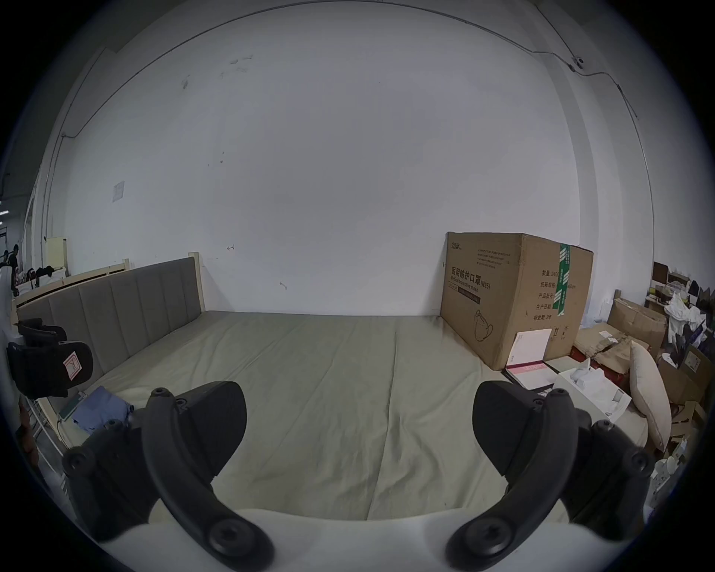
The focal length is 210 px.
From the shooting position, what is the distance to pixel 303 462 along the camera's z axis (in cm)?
32.3

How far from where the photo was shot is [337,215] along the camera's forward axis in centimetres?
107.0

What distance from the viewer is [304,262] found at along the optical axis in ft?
3.672

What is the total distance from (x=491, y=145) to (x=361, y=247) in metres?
1.084

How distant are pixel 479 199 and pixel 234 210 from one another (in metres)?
1.433

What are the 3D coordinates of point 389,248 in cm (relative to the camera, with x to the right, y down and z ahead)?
(17.4, -20.5, 111.9)

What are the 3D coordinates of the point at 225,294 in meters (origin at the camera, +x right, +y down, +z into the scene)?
(-0.810, 0.046, 1.141)

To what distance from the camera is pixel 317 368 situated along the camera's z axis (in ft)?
2.194

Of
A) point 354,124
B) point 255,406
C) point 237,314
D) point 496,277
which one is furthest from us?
point 237,314

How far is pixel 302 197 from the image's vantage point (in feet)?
3.411

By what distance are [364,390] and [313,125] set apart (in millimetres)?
1287

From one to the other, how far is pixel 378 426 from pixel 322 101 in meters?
1.498

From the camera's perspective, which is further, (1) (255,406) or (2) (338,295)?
(2) (338,295)

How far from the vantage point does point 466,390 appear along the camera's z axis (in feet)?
1.764

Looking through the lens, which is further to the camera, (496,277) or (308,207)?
(308,207)

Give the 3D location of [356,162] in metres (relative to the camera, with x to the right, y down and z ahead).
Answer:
(-0.004, -0.662, 1.005)

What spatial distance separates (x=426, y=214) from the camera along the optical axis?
107.9 cm

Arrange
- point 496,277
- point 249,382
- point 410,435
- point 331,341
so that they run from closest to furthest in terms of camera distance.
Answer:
point 410,435, point 249,382, point 496,277, point 331,341

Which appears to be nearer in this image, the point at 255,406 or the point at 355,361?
the point at 255,406

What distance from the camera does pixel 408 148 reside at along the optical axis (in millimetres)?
988

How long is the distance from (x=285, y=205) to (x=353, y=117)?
0.637 metres

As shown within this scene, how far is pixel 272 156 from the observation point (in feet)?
3.196

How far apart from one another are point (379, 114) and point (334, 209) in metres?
0.632
